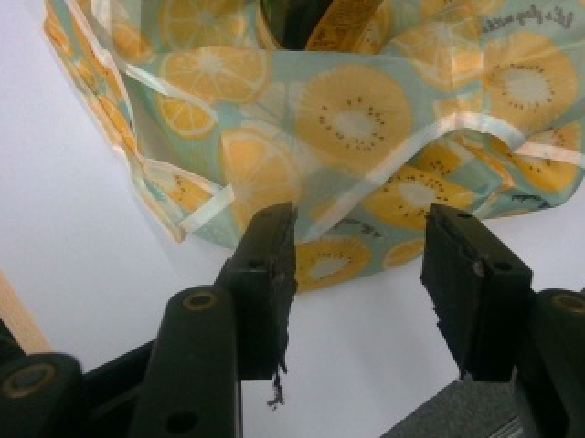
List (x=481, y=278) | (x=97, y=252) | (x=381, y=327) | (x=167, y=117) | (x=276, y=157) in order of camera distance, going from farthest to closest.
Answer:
(x=381, y=327), (x=97, y=252), (x=167, y=117), (x=276, y=157), (x=481, y=278)

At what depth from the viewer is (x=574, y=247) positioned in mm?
259

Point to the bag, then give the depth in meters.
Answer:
(364, 119), 0.163 meters

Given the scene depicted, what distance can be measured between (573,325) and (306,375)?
7.56 inches

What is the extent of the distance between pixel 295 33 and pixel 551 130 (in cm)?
13.8

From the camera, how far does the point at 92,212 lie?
21.7 cm

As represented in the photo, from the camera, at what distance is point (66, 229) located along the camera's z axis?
21.6cm

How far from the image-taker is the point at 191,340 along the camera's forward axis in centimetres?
6.2

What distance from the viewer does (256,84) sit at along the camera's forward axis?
16.8 centimetres

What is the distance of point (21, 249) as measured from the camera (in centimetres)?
21.3

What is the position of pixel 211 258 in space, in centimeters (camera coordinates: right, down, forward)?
(-4.5, 2.2, 22.4)

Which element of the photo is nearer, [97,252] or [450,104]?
[450,104]

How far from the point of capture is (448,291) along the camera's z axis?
88 millimetres

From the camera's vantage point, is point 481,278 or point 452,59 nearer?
point 481,278

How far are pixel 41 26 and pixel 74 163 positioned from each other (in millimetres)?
71

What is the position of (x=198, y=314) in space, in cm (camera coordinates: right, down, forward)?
(-1.6, 1.6, 6.8)

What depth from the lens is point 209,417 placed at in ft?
0.161

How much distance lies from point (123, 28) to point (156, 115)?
42mm
